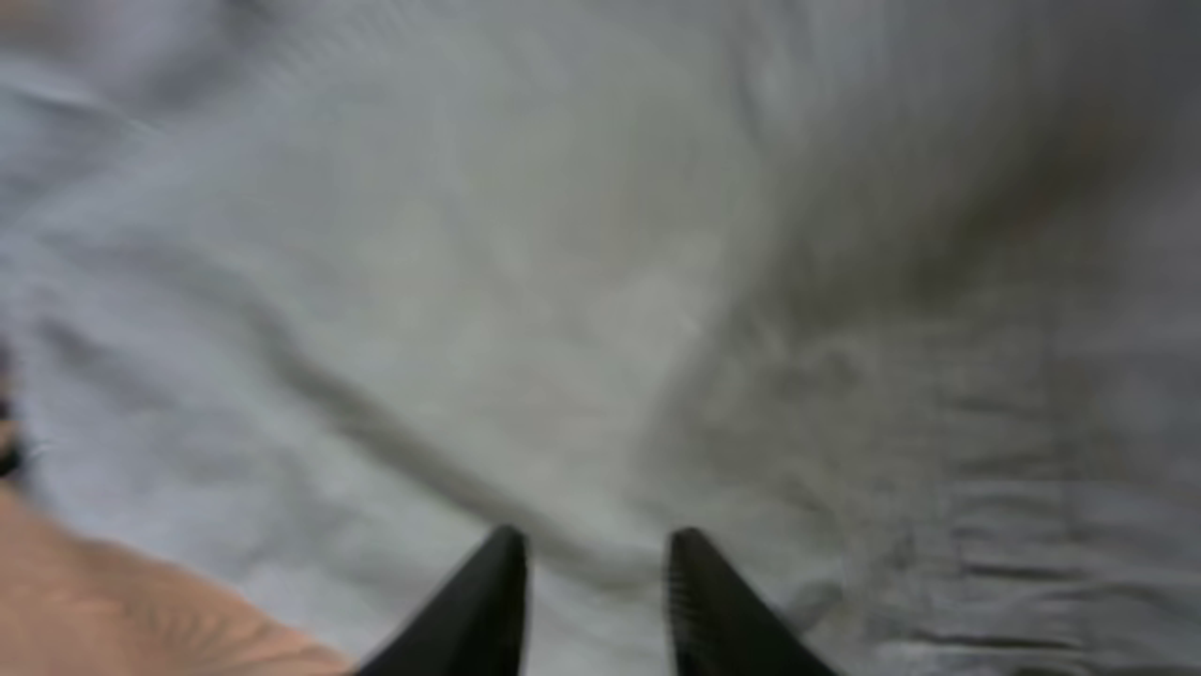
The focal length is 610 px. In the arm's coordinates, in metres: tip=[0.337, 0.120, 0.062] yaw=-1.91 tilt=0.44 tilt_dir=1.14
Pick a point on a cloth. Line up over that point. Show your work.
Cloth: at (603, 273)
Going straight down, the gripper lands at: (719, 373)
Offset right in the picture ≈ -0.033 m
Offset up in the picture ≈ 0.022 m
Picture right, in the arm's axes = (cos(yaw), sin(yaw)) = (cos(-1.91), sin(-1.91)) = (-0.333, -0.943)
Picture up, in the arm's axes = (-sin(yaw), cos(yaw)) = (0.943, -0.333)
Move = offset right × picture right + offset up × picture up = -0.033 × (-0.333, -0.943) + 0.022 × (0.943, -0.333) = (0.032, 0.024) m
Goal = tip + move = (0.337, 0.120) + (0.032, 0.024) = (0.369, 0.144) m
Length of the move = √(0.032² + 0.024²) = 0.040 m
Lined up to begin with (within 0.02 m)? 0.040 ≥ 0.02, so no
